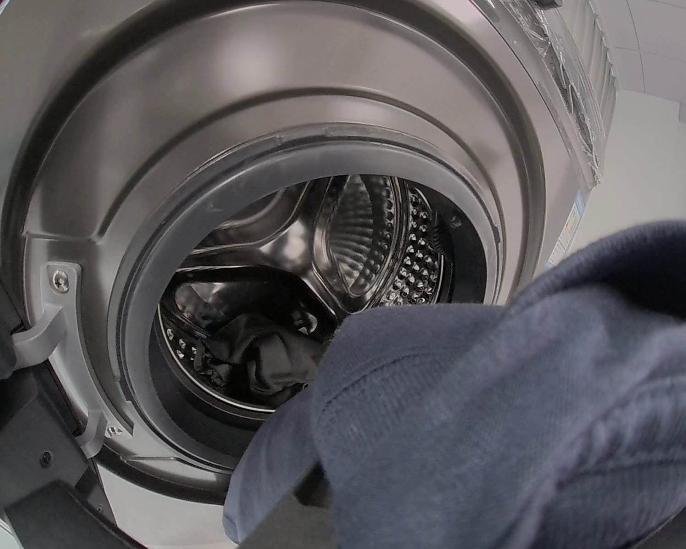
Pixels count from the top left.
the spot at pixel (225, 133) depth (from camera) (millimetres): 85
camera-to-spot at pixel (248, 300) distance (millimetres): 441
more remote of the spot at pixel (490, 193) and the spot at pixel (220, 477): spot at pixel (220, 477)
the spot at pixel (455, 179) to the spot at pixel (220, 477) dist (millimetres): 325
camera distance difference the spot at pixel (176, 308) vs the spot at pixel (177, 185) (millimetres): 306
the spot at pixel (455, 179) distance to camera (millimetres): 130
